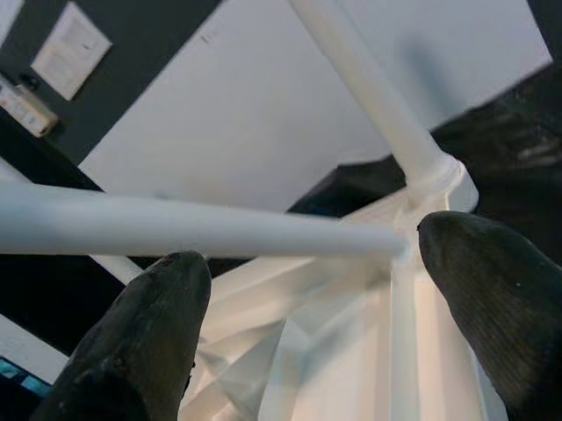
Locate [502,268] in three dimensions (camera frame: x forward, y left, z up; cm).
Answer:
(6.9, -4.3, -1.2)

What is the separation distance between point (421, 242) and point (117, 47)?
0.65m

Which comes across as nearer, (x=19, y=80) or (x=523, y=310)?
(x=523, y=310)

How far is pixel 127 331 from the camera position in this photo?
6.2 centimetres

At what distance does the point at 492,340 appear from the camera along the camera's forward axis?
69mm

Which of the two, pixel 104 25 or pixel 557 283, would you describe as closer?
pixel 557 283

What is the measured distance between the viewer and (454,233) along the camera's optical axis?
0.09 m

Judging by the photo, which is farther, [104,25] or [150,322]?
[104,25]

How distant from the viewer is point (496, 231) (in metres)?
0.08

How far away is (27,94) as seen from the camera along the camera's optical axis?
668 mm

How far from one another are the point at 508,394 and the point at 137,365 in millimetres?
68

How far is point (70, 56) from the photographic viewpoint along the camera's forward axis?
0.60 meters

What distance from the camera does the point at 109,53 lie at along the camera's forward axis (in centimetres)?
60.4

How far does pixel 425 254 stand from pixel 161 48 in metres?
0.60

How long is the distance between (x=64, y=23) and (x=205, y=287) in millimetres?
664

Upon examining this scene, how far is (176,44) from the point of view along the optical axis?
0.57 m

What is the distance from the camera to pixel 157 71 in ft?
1.99

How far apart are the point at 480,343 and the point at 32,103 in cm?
82.8

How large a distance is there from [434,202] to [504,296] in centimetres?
24.7

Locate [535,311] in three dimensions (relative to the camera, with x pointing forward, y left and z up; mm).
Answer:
(60, -43, -18)

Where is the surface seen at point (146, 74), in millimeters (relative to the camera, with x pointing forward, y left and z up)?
(614, 235, 231)
